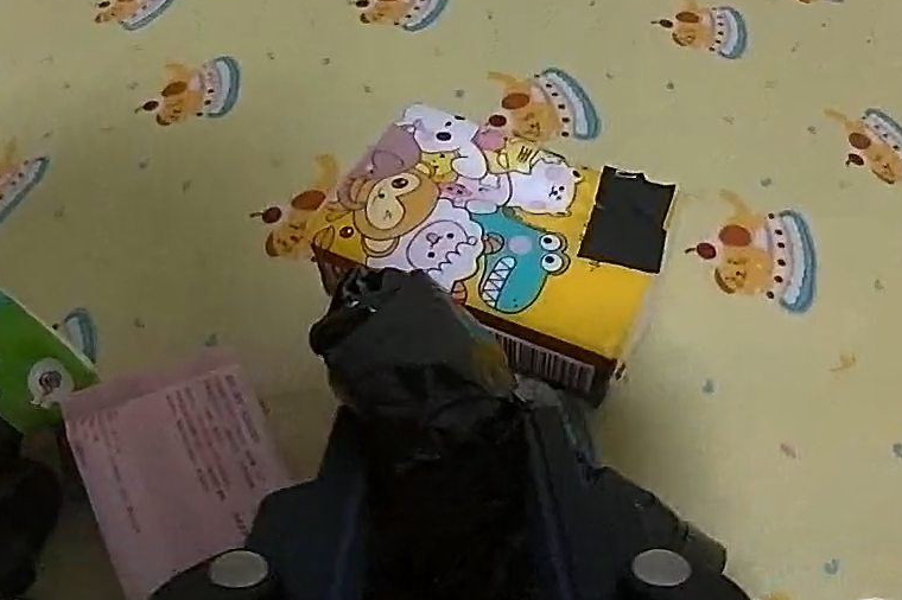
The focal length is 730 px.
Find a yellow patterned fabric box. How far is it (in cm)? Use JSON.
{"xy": [546, 249], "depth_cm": 15.2}
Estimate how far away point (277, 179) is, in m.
0.206
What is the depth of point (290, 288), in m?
0.180
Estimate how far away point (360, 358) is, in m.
0.105
